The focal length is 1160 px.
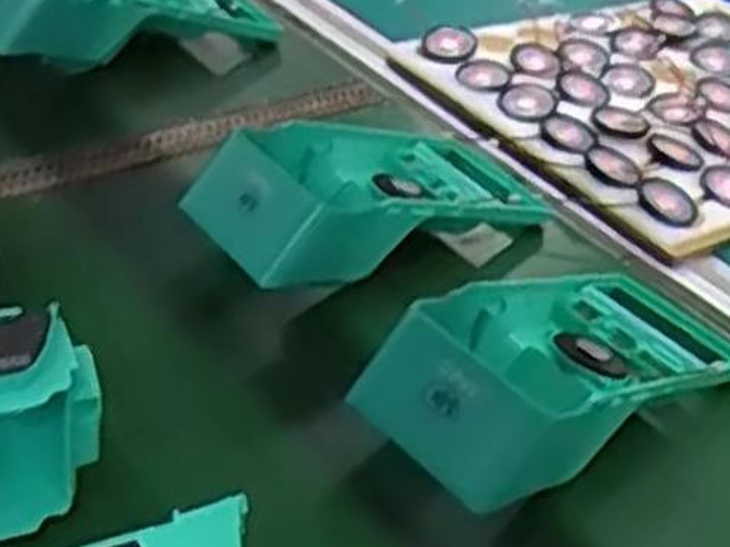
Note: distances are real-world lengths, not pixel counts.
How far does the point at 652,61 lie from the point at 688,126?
0.09 metres

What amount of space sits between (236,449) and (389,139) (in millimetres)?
229

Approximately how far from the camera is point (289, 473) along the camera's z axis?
45.5 centimetres

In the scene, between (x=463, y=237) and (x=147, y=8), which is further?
(x=147, y=8)

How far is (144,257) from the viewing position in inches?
22.07

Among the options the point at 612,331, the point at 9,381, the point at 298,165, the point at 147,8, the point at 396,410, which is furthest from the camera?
the point at 147,8

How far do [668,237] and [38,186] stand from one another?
0.33 metres

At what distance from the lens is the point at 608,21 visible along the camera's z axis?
812 millimetres

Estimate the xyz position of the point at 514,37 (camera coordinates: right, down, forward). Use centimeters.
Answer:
(9.9, -15.6, 76.7)

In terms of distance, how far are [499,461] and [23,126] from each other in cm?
37.0

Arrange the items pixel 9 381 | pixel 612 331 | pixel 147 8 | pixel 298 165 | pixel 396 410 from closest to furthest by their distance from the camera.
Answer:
pixel 9 381 → pixel 396 410 → pixel 612 331 → pixel 298 165 → pixel 147 8

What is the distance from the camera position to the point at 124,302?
1.720 feet

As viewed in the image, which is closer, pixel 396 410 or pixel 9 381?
pixel 9 381

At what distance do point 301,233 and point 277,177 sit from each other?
0.114 ft

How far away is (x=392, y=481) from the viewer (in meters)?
0.46

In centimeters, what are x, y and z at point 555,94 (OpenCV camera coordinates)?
(11.7, -11.0, 71.3)

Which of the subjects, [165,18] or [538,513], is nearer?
[538,513]

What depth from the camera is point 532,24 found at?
2.557 ft

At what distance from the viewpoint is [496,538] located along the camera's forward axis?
445mm

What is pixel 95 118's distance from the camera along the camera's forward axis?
26.83 inches

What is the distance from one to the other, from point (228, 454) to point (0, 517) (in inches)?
3.57

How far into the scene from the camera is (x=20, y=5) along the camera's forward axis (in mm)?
663

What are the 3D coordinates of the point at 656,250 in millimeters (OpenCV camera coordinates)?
(151, -12, 605)
